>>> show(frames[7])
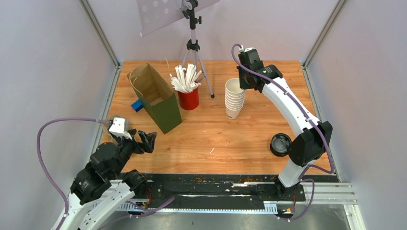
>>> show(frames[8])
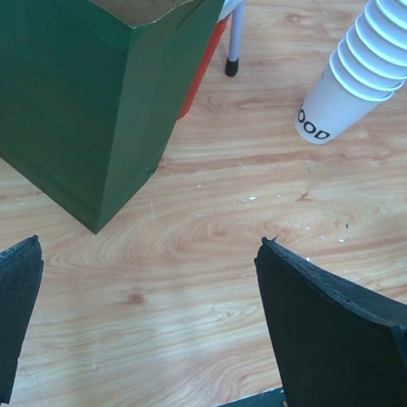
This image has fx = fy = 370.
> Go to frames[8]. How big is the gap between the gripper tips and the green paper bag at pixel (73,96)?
5.3 inches.
